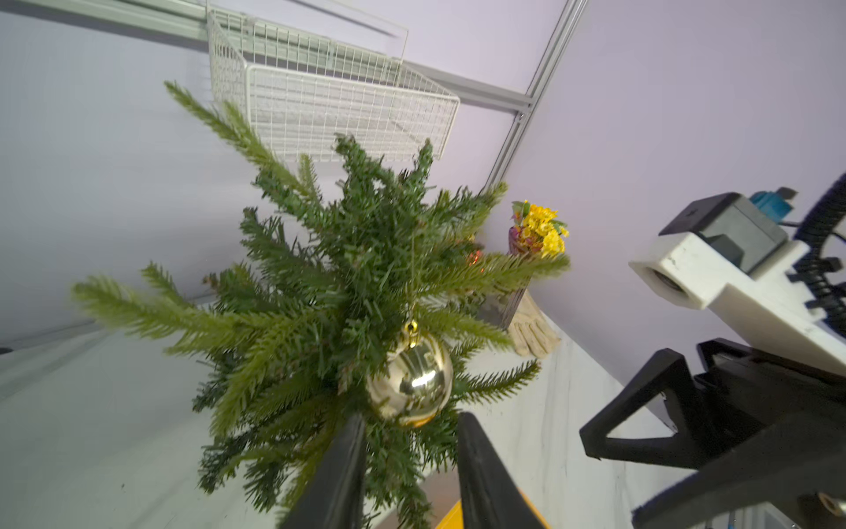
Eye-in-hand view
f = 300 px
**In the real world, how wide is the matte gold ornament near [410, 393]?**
4.5 cm

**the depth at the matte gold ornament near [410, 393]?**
17.5 cm

